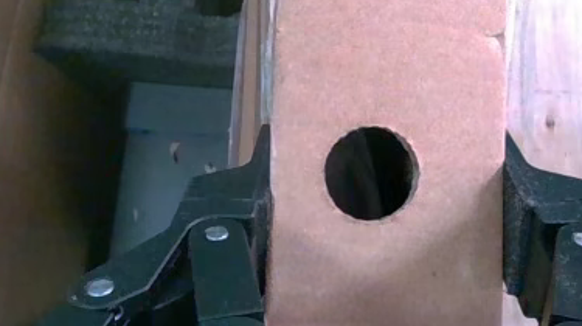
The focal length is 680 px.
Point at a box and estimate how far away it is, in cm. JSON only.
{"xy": [390, 34], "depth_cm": 14.1}
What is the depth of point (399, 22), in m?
0.142
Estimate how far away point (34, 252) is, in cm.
52.7
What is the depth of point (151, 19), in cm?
49.6
